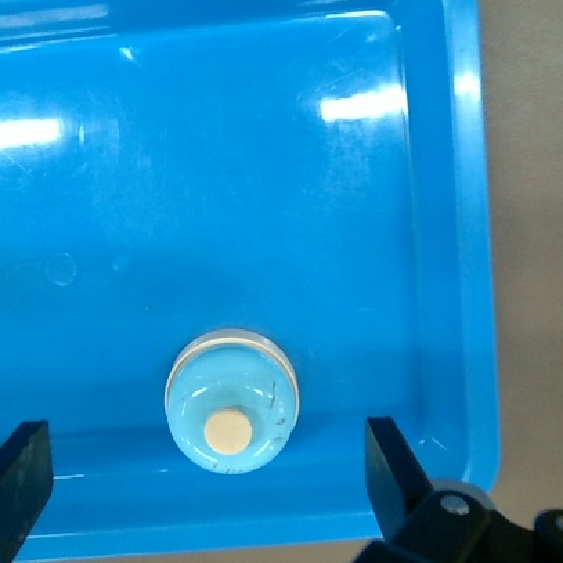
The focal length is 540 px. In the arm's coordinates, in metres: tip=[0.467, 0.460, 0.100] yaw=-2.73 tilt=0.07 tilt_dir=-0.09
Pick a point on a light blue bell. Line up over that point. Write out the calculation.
Light blue bell: pixel (227, 401)
Where the gripper would land: (226, 354)
Gap right in the picture ≈ 0.001 m
Gap up in the picture ≈ -0.017 m
Picture right, in the arm's axes = (cos(yaw), sin(yaw)) = (cos(-2.73), sin(-2.73)) = (-0.916, -0.400)
Picture up, in the arm's axes = (-sin(yaw), cos(yaw)) = (0.400, -0.916)
Move = gap right × picture right + gap up × picture up = 0.001 × (-0.916, -0.400) + (-0.017) × (0.400, -0.916) = (-0.008, 0.015) m
Goal = tip + move = (0.467, 0.460) + (-0.008, 0.015) = (0.459, 0.475) m
Distance to move = √((-0.008)² + 0.015²) = 0.017 m
Lined up to begin with (within 0.02 m)? 0.017 < 0.02, so yes
